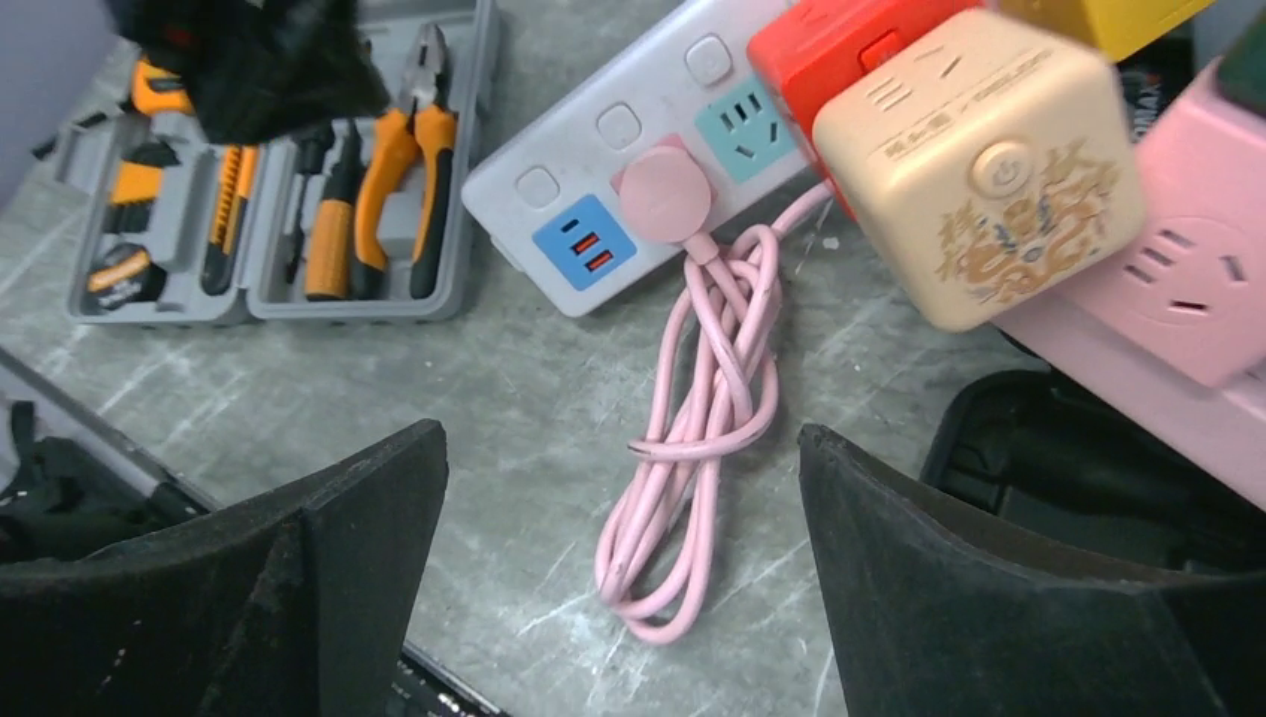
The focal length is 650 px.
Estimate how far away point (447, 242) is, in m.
0.325
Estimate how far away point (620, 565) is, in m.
0.248
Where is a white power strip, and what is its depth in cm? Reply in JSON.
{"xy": [678, 96], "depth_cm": 24.3}
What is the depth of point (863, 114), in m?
0.175
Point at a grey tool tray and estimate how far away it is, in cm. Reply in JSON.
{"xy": [262, 298], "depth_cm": 34.4}
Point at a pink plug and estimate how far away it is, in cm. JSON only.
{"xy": [666, 187], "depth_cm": 25.5}
